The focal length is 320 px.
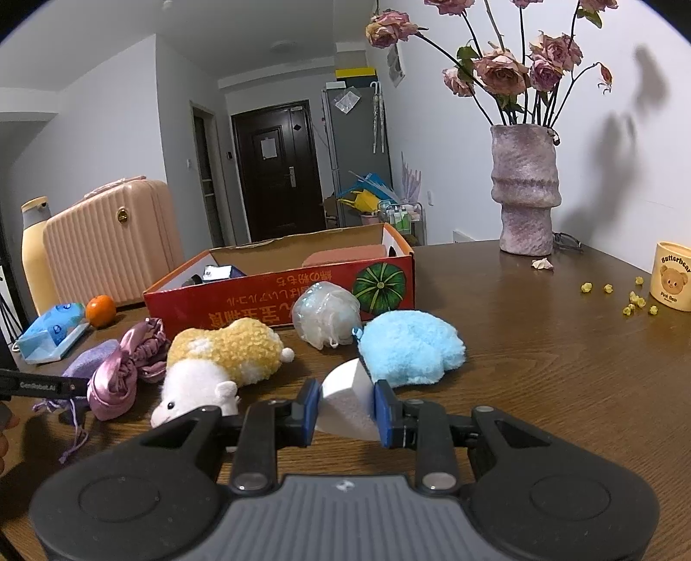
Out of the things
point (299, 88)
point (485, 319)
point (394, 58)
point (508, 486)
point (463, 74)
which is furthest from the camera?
point (299, 88)

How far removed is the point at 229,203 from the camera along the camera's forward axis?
3867mm

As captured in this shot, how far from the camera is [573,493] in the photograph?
43 millimetres

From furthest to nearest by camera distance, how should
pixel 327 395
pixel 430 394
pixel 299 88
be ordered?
pixel 299 88
pixel 430 394
pixel 327 395

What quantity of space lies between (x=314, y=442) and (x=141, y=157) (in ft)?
9.821

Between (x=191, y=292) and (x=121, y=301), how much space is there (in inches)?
12.27

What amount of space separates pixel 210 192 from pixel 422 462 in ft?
13.484

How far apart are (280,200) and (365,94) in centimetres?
235.5

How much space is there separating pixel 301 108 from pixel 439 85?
11.468 ft

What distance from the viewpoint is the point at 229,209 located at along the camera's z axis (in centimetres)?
382.1

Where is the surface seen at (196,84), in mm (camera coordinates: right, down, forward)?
(-1745, -2644, 2736)

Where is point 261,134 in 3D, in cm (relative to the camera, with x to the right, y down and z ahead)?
(-124.7, -258.4, 407.6)

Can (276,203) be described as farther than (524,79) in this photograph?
Yes

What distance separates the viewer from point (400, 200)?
2316 mm

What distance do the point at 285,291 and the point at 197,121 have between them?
392.6 centimetres

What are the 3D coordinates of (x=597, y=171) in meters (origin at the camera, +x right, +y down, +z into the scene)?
(0.522, -0.292, 0.467)

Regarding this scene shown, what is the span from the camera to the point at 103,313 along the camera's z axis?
44.7cm

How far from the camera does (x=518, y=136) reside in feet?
1.381

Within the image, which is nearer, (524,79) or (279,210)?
(524,79)

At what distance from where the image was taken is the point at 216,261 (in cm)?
54.8

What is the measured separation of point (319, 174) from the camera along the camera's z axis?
4407 mm

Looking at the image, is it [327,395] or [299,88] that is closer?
[327,395]

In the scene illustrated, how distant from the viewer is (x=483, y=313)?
0.337 m
